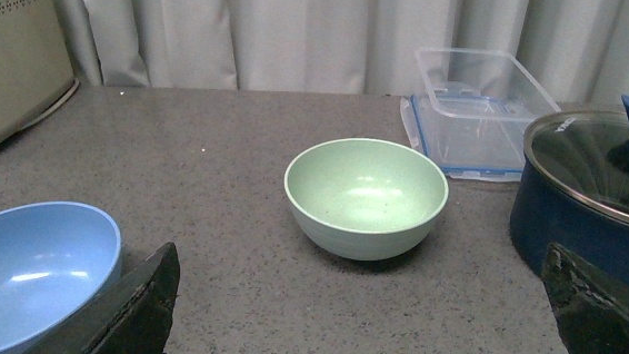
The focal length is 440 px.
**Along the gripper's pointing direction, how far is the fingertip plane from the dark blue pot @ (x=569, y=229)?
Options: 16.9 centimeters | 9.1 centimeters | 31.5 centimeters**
16.9 centimeters

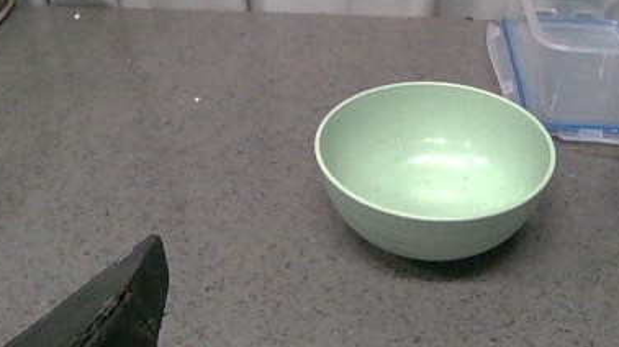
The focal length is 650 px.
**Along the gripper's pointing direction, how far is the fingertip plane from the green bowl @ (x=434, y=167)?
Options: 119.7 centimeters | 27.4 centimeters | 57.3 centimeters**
27.4 centimeters

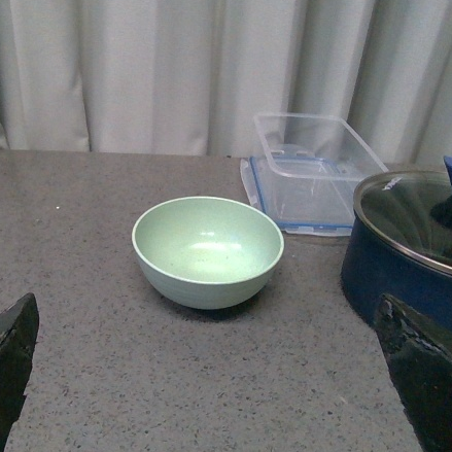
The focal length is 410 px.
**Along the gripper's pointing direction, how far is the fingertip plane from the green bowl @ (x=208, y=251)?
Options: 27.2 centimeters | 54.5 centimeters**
27.2 centimeters

